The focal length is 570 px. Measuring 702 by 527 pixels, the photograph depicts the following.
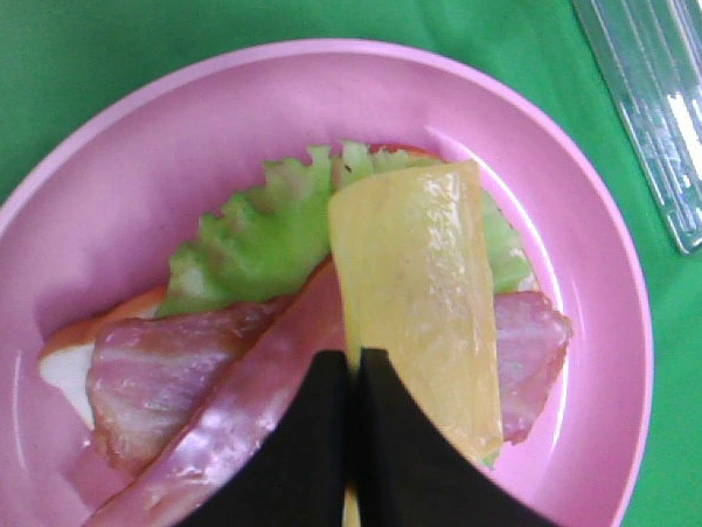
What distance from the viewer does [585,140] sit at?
0.708 feet

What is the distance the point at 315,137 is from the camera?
17.2cm

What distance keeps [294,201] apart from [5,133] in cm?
8.0

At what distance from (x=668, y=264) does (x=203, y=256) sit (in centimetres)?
18.9

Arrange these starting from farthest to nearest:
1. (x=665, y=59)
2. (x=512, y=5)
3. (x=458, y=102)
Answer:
(x=665, y=59) > (x=512, y=5) > (x=458, y=102)

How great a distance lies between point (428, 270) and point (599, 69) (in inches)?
4.96

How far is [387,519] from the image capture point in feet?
0.214

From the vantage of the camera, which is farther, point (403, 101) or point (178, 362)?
point (403, 101)

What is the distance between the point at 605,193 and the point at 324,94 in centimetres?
9.3

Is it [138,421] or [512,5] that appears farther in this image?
[512,5]

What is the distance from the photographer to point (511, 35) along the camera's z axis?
0.201 metres

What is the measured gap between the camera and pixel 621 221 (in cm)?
18.5

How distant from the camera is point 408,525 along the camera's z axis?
63 millimetres

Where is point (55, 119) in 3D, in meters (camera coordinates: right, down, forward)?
(-0.081, -0.039, 0.157)

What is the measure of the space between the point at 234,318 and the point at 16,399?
0.061 m

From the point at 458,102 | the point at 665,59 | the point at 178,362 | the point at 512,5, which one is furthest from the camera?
the point at 665,59

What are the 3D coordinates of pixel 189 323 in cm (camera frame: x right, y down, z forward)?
(-4.0, 1.5, 14.5)

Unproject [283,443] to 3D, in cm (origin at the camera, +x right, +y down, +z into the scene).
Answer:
(-1.0, 2.6, 8.4)

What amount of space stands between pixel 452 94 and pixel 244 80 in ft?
0.196

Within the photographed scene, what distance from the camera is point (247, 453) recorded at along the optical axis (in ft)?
0.496

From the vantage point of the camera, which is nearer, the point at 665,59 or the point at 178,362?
the point at 178,362

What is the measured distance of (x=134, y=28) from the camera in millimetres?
161

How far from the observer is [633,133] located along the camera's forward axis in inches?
8.72
